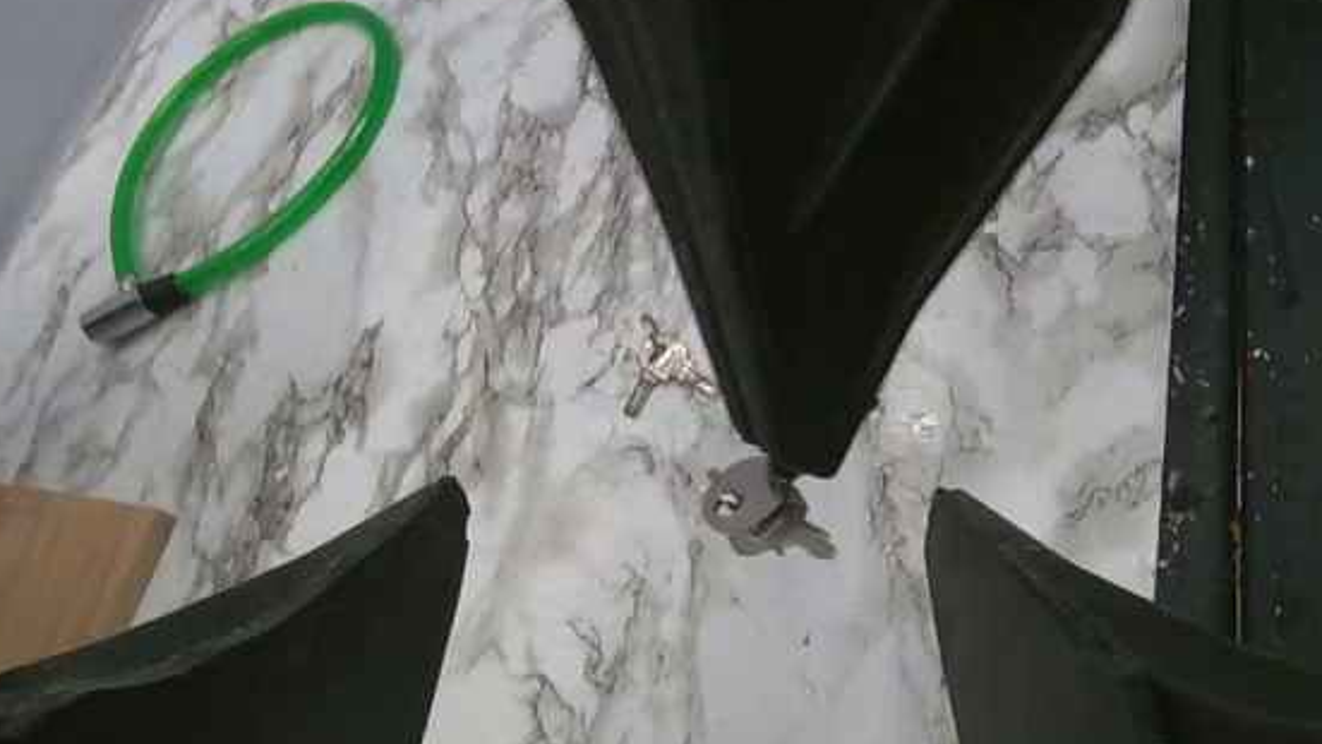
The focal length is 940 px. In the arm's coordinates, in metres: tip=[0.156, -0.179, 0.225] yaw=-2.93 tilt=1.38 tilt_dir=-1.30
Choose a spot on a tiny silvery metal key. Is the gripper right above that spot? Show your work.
Tiny silvery metal key: at (754, 505)
Where the gripper would land: (905, 729)
Error right in the image: about 0.011 m (measured in the arm's xy plane; from this camera angle, the point appears left of the landing spot)
Error up in the image: about -0.001 m
Image right, in the arm's axes = (cos(yaw), sin(yaw)) = (cos(-2.93), sin(-2.93)) = (-0.978, -0.210)
Image up, in the arm's axes = (-sin(yaw), cos(yaw)) = (0.210, -0.978)
Move = error right * image right + error up * image up = 0.011 * (-0.978, -0.210) + (-0.001) * (0.210, -0.978) = (-0.011, -0.001) m
New position = tip + move = (0.156, -0.179) + (-0.011, -0.001) = (0.145, -0.180) m
Distance to move = sqrt((-0.011)^2 + (-0.001)^2) = 0.011 m
Lined up (within 0.02 m)? 0.011 < 0.02, so yes
